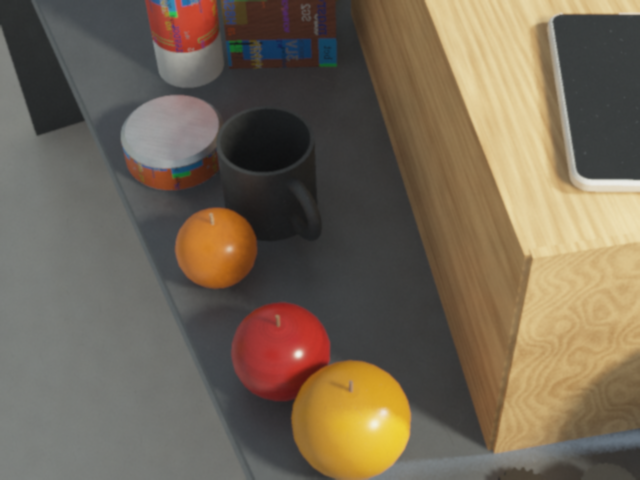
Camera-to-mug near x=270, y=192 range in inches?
approximately 31 inches
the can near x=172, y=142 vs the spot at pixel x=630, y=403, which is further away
the can near x=172, y=142
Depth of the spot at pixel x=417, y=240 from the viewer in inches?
approximately 33 inches
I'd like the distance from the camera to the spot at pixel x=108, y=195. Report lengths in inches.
approximately 74 inches
